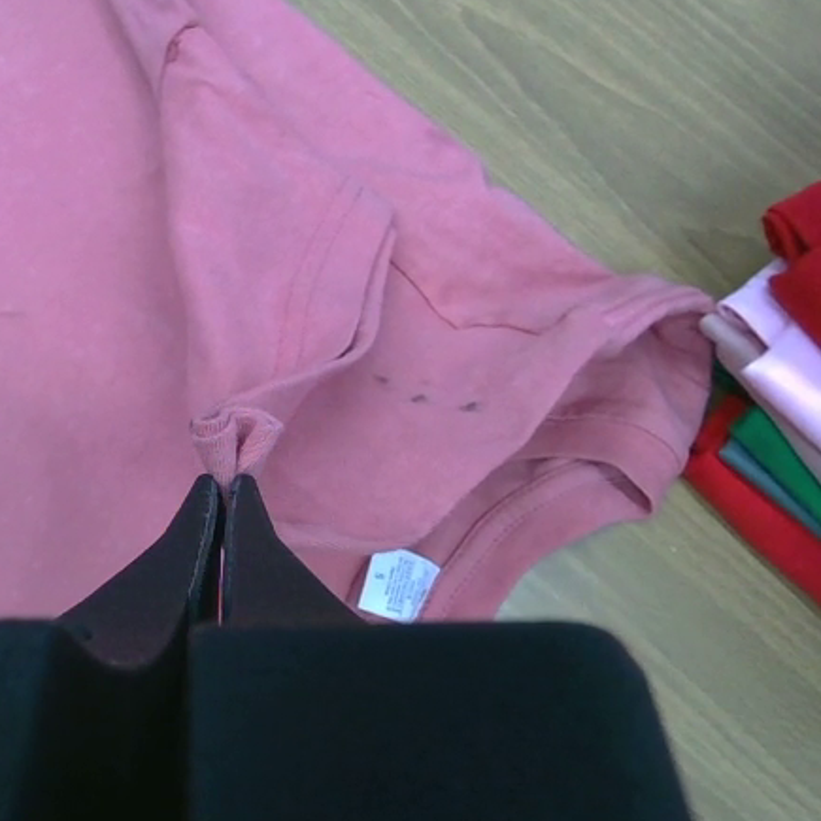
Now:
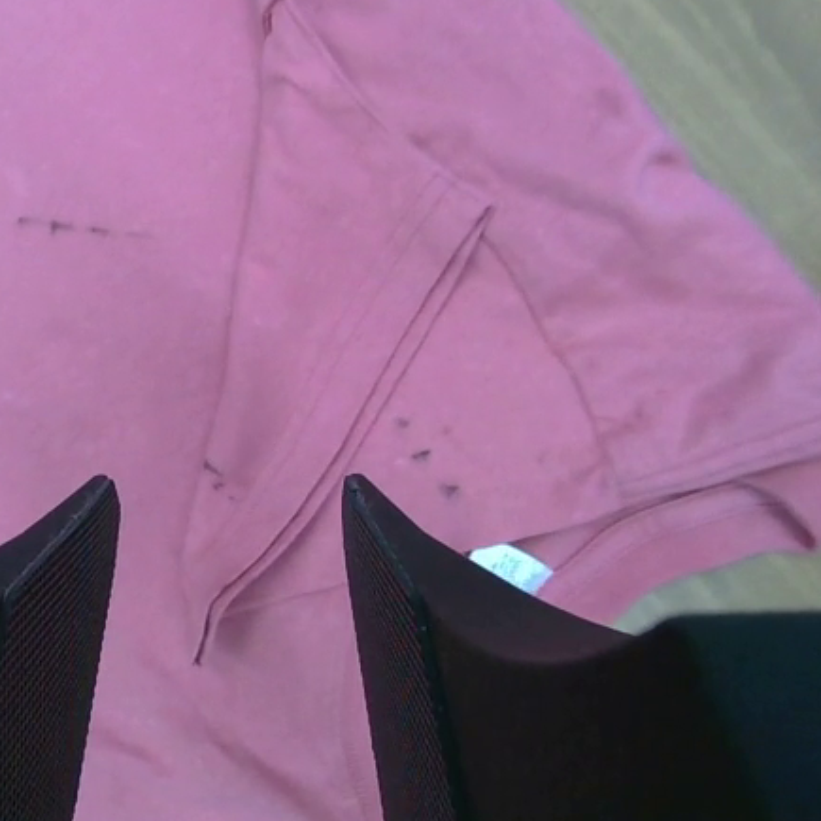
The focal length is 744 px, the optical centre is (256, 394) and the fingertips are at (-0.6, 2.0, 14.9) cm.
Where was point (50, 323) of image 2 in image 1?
out of view
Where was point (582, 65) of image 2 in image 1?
[405, 113]
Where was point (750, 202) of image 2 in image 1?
[553, 216]
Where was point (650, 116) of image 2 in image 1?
[469, 146]
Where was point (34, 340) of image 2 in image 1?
out of view
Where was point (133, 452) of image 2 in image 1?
[33, 522]
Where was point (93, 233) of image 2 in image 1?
out of view
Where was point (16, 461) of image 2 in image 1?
out of view
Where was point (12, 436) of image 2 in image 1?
out of view
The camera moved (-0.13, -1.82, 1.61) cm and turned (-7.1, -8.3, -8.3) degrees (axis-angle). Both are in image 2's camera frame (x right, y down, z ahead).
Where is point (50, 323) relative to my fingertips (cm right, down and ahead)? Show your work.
In image 1: out of view, so can't triangulate
Depth ≈ 27.9 cm
Right of the camera = (x − centre x) × depth / focal length = (50 − 256) × 27.9 / 744 = -7.7 cm
Down from the camera = (y − centre y) × depth / focal length = (323 − 394) × 27.9 / 744 = -2.7 cm
Offset = (right, down, depth) − fingertips = (-7.7, -2.7, 27.9) − (-0.6, 2.0, 14.9) = (-7.1, -4.7, 13.0) cm
Between the fingers? no
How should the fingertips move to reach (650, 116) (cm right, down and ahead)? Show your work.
In image 1: (469, 146)
Lens distortion: too large to triangulate
Depth ≈ 25.0 cm
Right of the camera ≈ 13.4 cm
Down from the camera ≈ -9.5 cm
Offset = (right, down, depth) − fingertips = (13.4, -9.5, 25.0) − (-0.6, 2.0, 14.9) = (14.0, -11.5, 10.1) cm
Between the fingers? no
